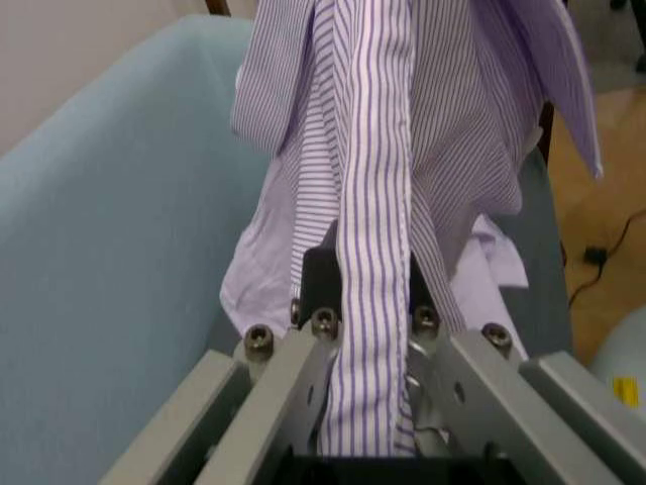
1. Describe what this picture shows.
A robot gripper with grey metal fingers holds a purple and white striped shirt in front of a light blue padded surface, with a wooden-coloured floor and a black cable off to the right.
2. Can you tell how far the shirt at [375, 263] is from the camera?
~0.10 m
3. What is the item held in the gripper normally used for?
It is a piece of clothing, normally worn on the upper body.
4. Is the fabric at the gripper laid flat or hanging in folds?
Hanging in loose folds
